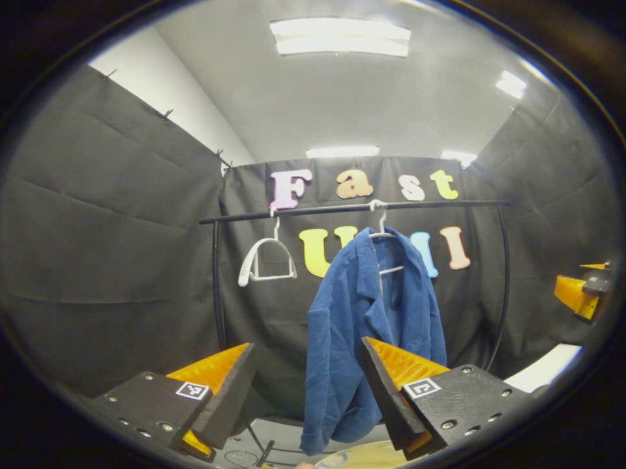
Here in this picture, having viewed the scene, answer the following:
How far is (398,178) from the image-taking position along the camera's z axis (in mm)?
1282

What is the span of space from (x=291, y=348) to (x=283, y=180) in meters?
1.134

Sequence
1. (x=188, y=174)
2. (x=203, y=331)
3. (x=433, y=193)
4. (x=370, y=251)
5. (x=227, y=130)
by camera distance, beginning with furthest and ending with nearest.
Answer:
1. (x=227, y=130)
2. (x=433, y=193)
3. (x=188, y=174)
4. (x=203, y=331)
5. (x=370, y=251)

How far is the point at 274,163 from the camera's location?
135.9cm

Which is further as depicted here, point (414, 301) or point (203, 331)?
point (203, 331)

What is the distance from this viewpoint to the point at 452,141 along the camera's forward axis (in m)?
2.357

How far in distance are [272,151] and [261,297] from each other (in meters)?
2.538

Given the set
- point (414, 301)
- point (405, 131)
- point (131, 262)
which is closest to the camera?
point (414, 301)

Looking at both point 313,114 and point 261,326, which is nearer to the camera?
point 261,326

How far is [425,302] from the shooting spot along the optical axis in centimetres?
47.0

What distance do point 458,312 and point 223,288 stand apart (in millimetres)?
1394

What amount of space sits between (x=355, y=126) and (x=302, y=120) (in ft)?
2.246

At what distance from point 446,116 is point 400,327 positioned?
9.359 ft

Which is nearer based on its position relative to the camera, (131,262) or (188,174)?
(131,262)

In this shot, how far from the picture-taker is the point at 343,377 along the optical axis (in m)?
0.331

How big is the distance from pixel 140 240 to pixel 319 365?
836 mm

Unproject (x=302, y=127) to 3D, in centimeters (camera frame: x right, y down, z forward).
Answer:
(-11.6, -153.5, 230.7)

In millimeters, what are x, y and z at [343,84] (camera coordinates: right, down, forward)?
(334, -1712, 1562)

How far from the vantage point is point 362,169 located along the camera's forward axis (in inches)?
52.22

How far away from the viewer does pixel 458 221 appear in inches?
44.39

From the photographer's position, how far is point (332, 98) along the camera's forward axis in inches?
70.56

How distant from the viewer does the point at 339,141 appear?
265.0 centimetres

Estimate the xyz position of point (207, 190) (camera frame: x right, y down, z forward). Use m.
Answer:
(-0.642, -0.310, 1.137)
